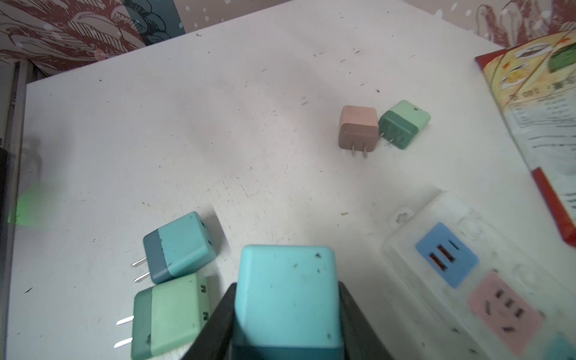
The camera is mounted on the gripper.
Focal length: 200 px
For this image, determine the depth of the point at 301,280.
Depth: 7.9 cm.
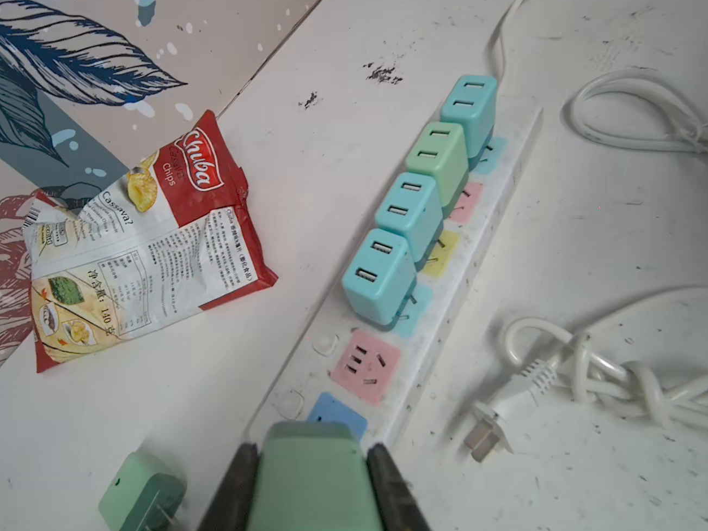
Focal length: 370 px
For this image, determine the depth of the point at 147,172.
Depth: 31.5 cm.
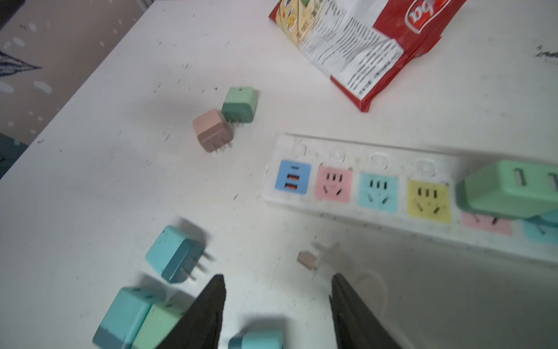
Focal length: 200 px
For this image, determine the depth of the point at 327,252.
Depth: 20.3 cm.
